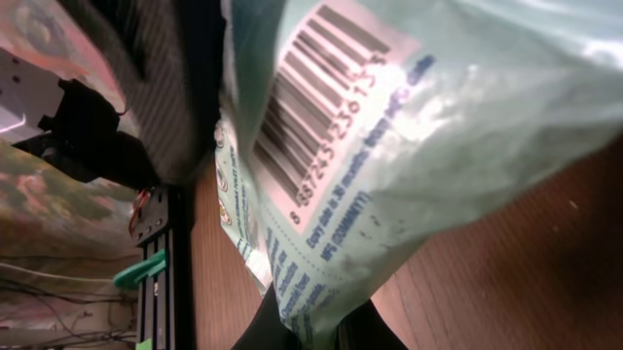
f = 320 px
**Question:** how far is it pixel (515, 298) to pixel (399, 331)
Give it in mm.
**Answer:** 74 mm

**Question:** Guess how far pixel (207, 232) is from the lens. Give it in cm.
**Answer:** 36.1 cm

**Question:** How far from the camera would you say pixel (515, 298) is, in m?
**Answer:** 0.186 m

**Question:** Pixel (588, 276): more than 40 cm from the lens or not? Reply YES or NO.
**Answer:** NO

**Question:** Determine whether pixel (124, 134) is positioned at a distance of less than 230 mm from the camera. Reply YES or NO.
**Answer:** NO

